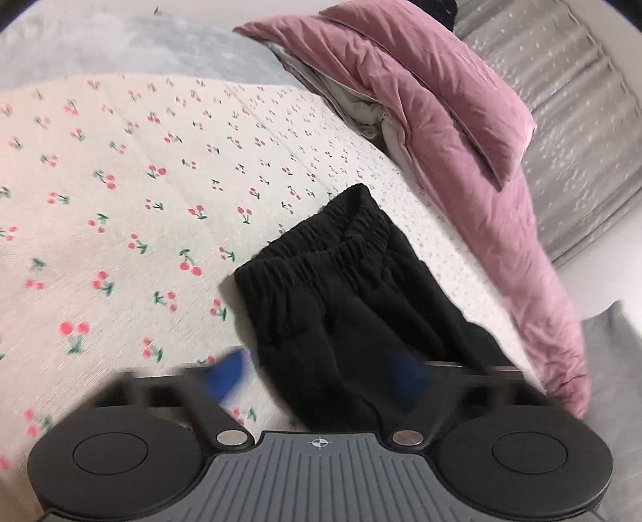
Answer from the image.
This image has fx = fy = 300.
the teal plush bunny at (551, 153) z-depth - Not found
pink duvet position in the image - (441, 133)
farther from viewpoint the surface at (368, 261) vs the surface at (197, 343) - The surface at (368, 261)
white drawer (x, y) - Not visible
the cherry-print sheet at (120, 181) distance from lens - 15 centimeters
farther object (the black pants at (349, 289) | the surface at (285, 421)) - The black pants at (349, 289)
